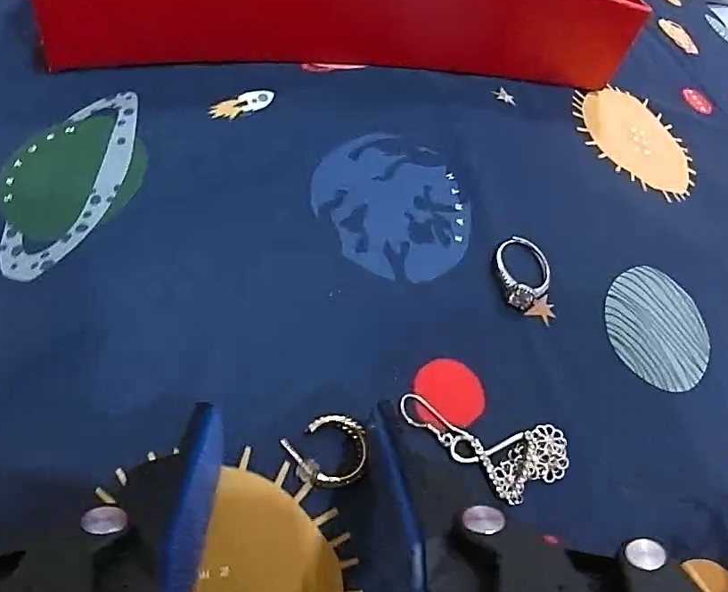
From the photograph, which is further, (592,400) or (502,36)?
(502,36)

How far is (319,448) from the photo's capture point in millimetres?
128

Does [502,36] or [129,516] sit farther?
[502,36]

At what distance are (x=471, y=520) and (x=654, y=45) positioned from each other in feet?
1.068

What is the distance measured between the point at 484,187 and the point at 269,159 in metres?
0.072

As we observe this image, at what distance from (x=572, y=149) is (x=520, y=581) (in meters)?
0.179

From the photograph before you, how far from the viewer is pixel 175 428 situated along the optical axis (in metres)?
0.122

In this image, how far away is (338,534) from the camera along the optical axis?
12.0 cm

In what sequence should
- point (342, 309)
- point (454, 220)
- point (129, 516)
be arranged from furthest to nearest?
point (454, 220) > point (342, 309) > point (129, 516)

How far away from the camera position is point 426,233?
0.544 ft

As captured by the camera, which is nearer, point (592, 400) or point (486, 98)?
point (592, 400)

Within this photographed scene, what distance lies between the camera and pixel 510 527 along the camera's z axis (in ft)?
0.254

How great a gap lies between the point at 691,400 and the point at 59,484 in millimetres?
190

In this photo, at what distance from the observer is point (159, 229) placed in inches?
5.73

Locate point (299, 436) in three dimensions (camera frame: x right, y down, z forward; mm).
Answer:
(-15, 34, 129)

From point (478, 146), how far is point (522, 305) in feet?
0.207

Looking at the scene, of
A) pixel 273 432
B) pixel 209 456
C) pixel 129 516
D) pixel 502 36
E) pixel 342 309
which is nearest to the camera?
pixel 129 516

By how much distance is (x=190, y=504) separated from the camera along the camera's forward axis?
0.277ft

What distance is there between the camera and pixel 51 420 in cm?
11.4

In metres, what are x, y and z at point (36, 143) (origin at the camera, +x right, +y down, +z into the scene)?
(-0.105, -0.049, 0.150)

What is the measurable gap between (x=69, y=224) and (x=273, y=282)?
62 millimetres

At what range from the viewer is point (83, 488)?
0.358ft

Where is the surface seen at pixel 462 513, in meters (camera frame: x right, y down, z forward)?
(0.016, 0.034, 0.081)
